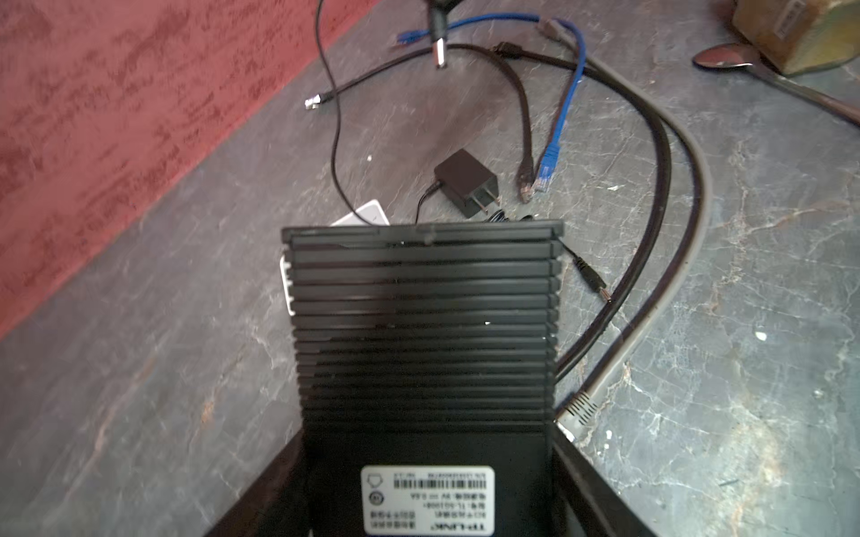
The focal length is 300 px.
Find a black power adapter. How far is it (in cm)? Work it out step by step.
Location: (470, 183)
Opposite edges: (446, 159), (488, 205)
Apparent size = sqrt((488 - 446)^2 + (205 - 159)^2) = 62 px
Physical size: about 5.4 cm
Distance = focal length * physical size / apparent size = 300 * 5.4 / 62 = 26.1 cm
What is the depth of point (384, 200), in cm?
30.9
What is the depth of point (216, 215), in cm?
38.1
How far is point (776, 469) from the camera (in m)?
0.145
